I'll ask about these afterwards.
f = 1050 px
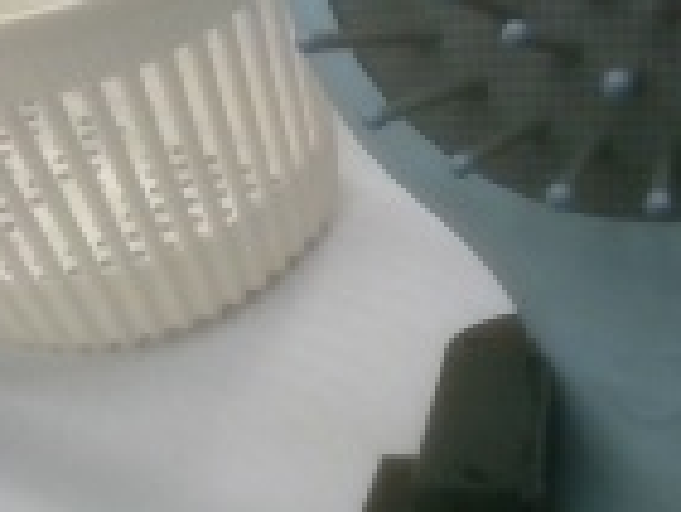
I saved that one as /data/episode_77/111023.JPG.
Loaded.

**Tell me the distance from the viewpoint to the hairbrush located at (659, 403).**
85 millimeters

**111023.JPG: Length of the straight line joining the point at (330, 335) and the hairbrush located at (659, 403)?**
203 millimeters

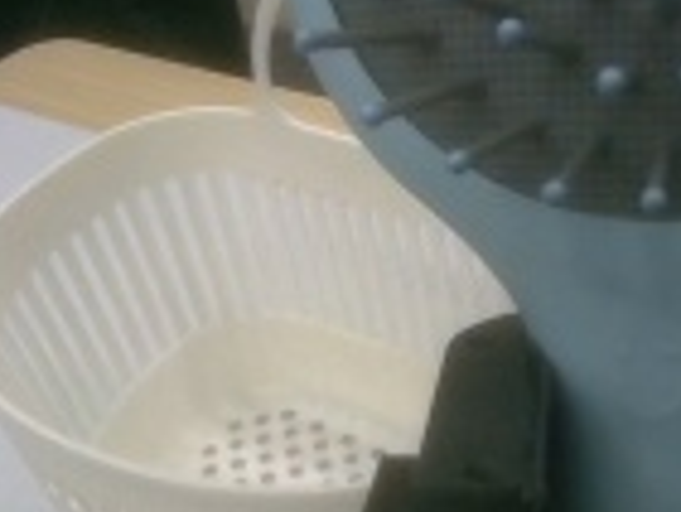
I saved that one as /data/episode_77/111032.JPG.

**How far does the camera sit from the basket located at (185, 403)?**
337 millimeters

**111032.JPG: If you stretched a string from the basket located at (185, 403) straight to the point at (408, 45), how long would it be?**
262 millimeters

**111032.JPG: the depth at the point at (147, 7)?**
1696 millimeters

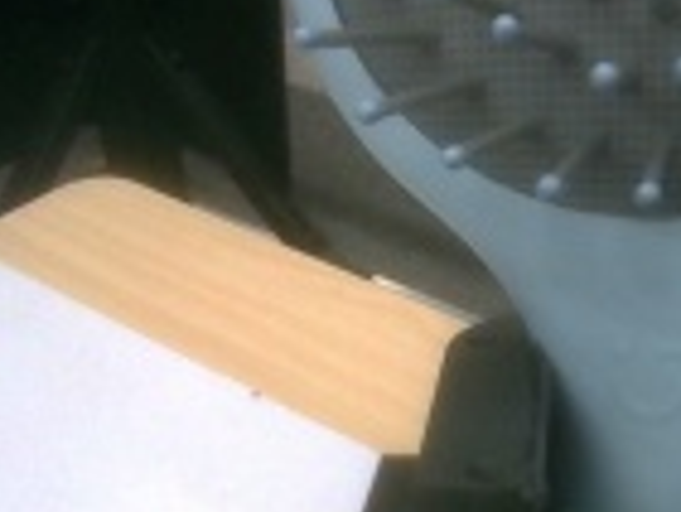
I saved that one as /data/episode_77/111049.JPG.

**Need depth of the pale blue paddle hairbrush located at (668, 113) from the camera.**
83 millimeters

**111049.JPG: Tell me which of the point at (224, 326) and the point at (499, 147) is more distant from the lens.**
the point at (224, 326)

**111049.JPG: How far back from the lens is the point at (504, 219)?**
89 millimeters

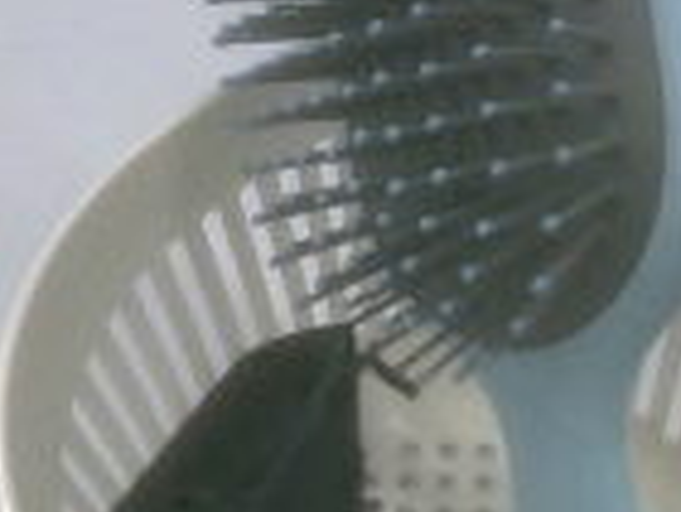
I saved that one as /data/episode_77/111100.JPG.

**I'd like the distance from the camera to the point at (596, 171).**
90 millimeters

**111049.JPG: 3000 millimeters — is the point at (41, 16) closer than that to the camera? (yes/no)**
yes

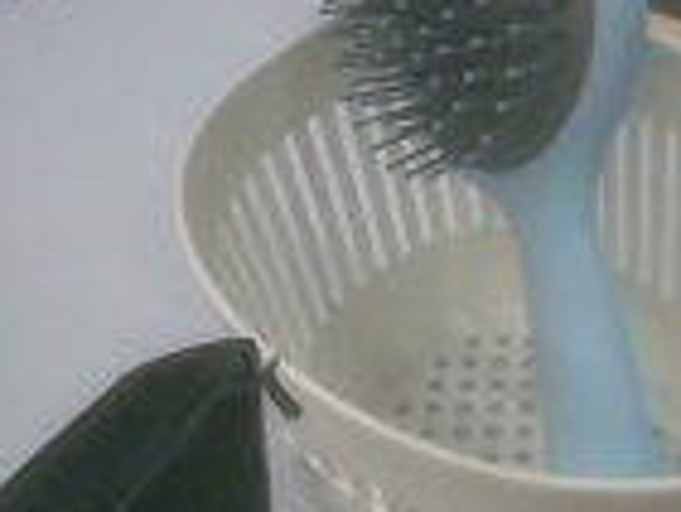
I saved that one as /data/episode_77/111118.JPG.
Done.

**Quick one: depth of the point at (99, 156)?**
418 millimeters

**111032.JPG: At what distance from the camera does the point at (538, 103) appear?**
85 millimeters

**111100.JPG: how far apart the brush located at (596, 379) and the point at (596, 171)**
19 millimeters

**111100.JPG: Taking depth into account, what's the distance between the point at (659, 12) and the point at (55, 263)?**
94 millimeters

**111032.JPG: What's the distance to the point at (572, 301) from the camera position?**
87 millimeters

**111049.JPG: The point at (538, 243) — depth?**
88 millimeters

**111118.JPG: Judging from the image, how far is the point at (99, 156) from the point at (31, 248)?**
52 millimeters

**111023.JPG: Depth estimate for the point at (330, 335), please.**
286 millimeters

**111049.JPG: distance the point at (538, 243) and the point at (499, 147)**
9 millimeters

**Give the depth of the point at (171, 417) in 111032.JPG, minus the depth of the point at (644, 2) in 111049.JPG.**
251 millimeters

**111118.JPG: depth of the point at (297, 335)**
263 millimeters

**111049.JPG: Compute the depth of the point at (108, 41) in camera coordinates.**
1511 millimeters

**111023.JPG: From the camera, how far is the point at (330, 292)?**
297 millimeters

